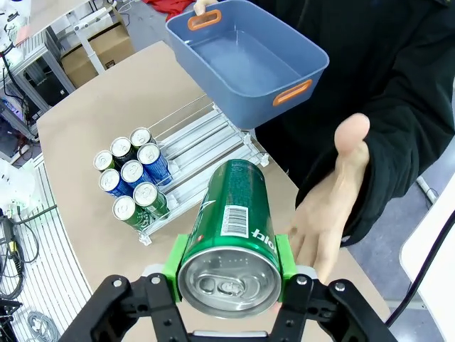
Input: When shrinking the frame from the left edge only, which survives the crop longest, the green beverage can at pixel 228,278 or the blue can at pixel 151,157?
Output: The green beverage can.
Input: Would swinging the camera left bring the blue can at pixel 151,157 closer to the middle of the image?
Output: Yes.
Input: If this were one lens of a stereo pair, which would show the smaller disparity between left and right images: the green beverage can at pixel 228,278 or the blue can at pixel 151,157?
Output: The blue can.
Input: In a NumPy image array indexed as img[row, col] with row 0 at the top, is the row index of the blue can at pixel 151,157 larger than that of the green beverage can at pixel 228,278?
Output: No.
